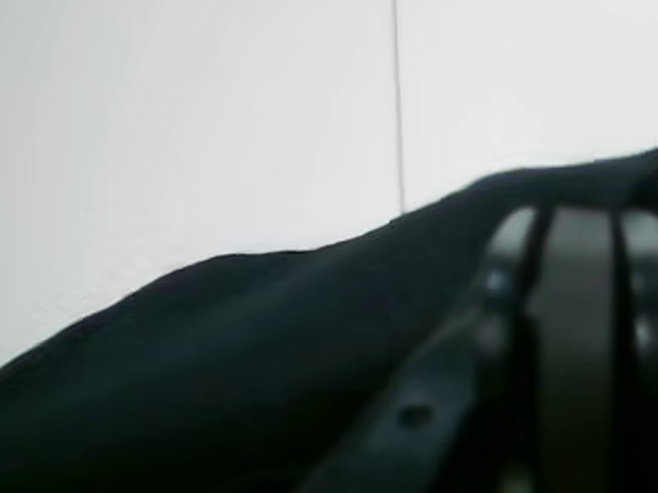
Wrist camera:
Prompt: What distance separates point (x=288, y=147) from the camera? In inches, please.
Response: 11.8 inches.

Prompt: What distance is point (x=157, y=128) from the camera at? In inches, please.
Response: 12.7 inches.

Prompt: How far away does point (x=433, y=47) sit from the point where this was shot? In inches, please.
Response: 11.9 inches.

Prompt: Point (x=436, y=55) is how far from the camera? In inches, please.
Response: 11.8 inches.

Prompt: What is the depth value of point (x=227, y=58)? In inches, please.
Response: 12.6 inches.

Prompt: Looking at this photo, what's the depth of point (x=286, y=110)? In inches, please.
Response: 12.0 inches.

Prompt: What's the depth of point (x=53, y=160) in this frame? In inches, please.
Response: 13.1 inches.

